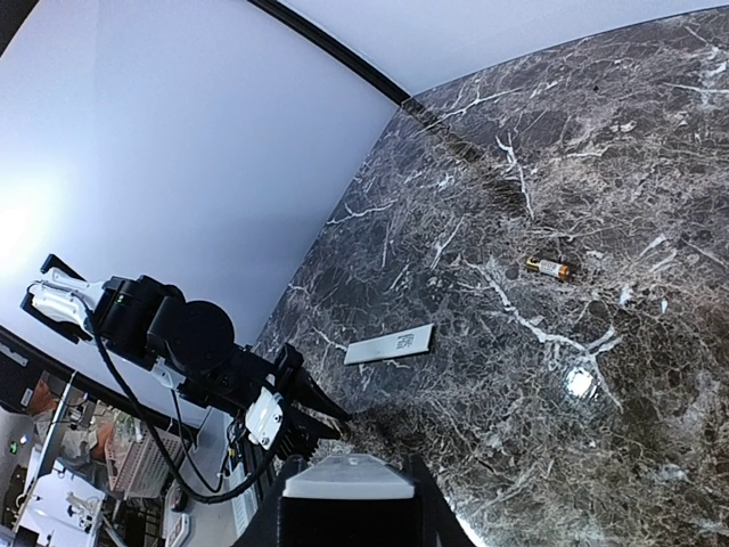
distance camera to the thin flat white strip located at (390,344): 418 mm
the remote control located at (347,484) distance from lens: 63 mm
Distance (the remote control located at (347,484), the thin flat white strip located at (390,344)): 359 mm
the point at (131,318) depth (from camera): 334 mm
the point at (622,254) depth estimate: 232 mm
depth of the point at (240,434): 648 mm
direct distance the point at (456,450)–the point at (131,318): 314 mm
